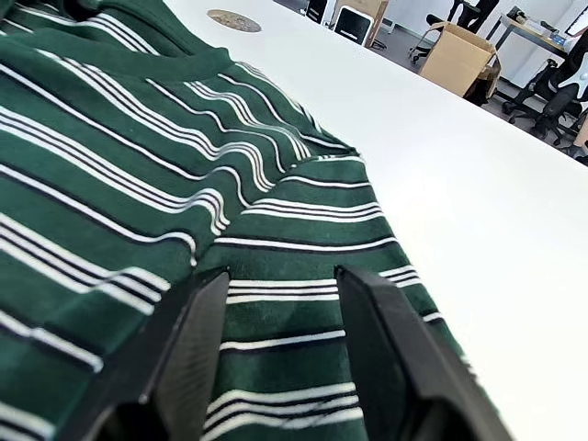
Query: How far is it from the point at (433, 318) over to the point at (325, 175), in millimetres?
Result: 95 millimetres
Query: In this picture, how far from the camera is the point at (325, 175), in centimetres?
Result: 16.7 centimetres
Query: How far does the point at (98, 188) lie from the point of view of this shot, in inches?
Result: 4.5 inches
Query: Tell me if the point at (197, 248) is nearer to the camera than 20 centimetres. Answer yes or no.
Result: Yes
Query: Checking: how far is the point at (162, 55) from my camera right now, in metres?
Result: 0.187 metres
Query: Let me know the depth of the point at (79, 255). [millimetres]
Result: 99 millimetres
